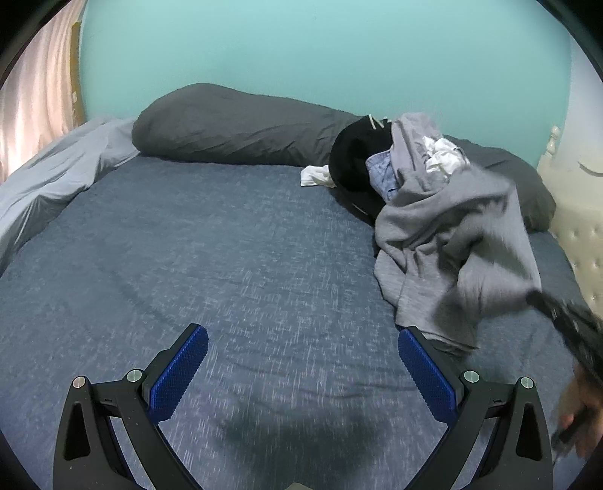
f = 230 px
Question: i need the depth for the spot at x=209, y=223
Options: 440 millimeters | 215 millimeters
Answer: 440 millimeters

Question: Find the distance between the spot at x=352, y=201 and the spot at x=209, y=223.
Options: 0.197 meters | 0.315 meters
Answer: 0.315 meters

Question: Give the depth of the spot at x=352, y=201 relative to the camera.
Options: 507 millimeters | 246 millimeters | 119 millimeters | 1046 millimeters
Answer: 507 millimeters

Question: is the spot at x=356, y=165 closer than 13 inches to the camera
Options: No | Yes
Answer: No

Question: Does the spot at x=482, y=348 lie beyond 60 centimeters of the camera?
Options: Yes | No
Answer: No

